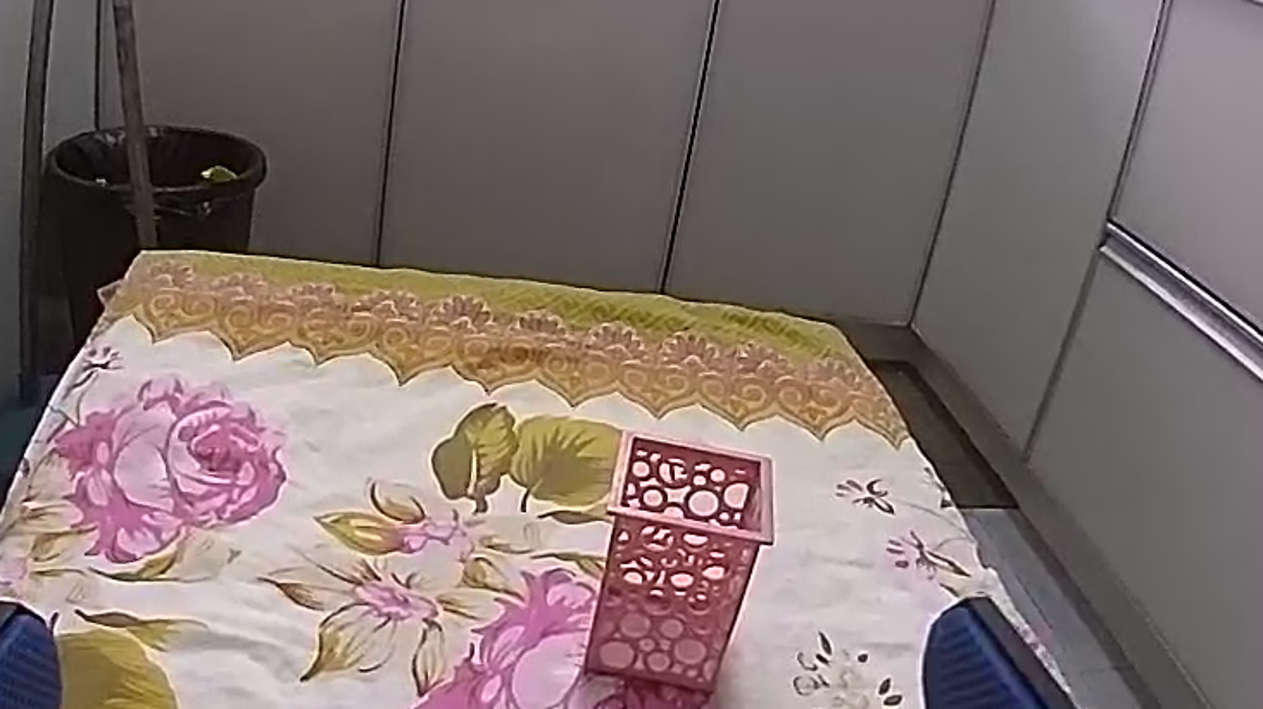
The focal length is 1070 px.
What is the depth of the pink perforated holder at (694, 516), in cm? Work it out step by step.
Real size ≈ 7.1 cm
Edges: (608, 552), (751, 575)
Apparent size = sqrt((751 - 608)^2 + (575 - 552)^2) = 145 px
Distance = focal length * real size / apparent size = 1070 * 7.1 / 145 = 52.4 cm
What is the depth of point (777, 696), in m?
0.50
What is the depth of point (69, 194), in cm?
110.5
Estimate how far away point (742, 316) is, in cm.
89.0
